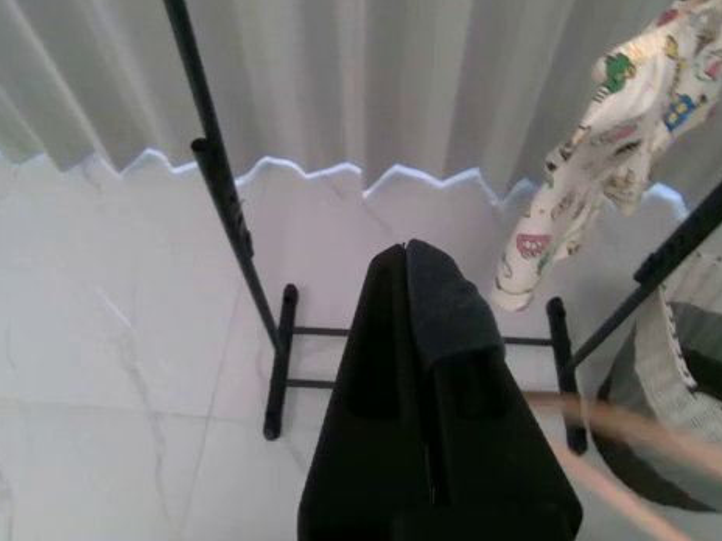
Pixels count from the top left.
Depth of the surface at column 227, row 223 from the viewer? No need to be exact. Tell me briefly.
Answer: About 774 mm from the camera.
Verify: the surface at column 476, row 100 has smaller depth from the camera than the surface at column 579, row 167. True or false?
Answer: False.
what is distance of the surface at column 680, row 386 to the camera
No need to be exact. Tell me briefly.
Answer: About 793 mm from the camera.
